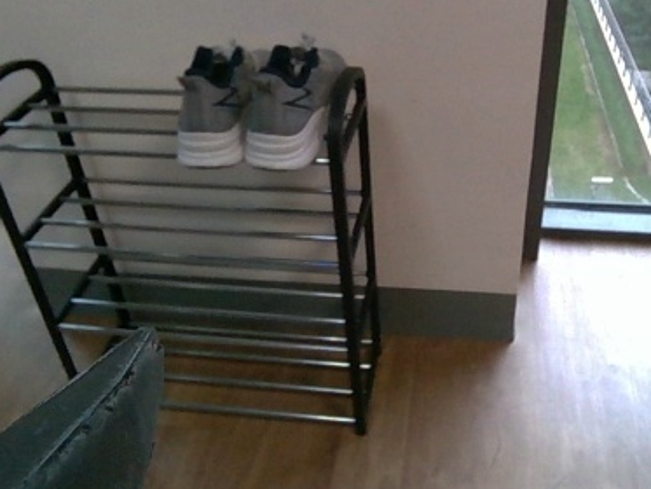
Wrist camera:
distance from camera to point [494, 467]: 1018 millimetres
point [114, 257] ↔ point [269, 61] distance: 468 millimetres
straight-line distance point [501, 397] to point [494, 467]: 133 millimetres
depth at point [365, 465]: 1043 millimetres
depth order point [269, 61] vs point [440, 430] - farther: point [440, 430]
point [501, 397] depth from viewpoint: 1118 millimetres
